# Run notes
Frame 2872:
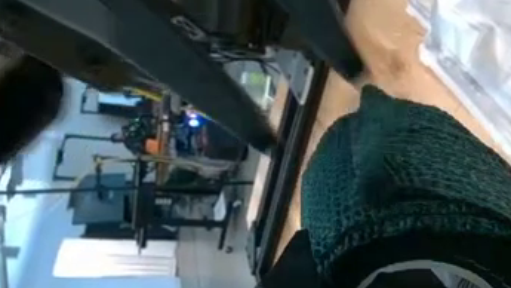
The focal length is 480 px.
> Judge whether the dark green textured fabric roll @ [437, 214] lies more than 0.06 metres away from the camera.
Yes.
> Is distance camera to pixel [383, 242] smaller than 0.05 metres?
No.
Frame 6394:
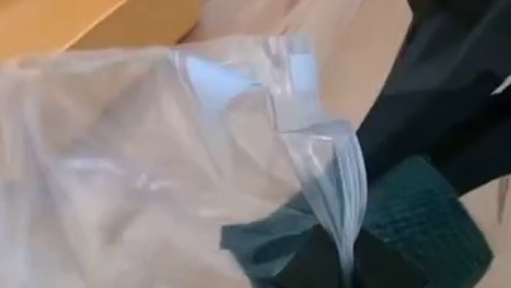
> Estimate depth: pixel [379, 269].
~0.08 metres.
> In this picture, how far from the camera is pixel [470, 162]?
~0.13 metres.
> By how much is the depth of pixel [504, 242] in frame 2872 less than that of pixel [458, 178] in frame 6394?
0.05 metres.
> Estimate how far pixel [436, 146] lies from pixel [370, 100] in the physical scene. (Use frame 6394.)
~0.24 metres.
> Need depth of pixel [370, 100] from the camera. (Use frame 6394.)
~0.36 metres.
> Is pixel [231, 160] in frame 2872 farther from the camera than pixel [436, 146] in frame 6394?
Yes.
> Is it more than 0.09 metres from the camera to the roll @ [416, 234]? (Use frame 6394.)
Yes.
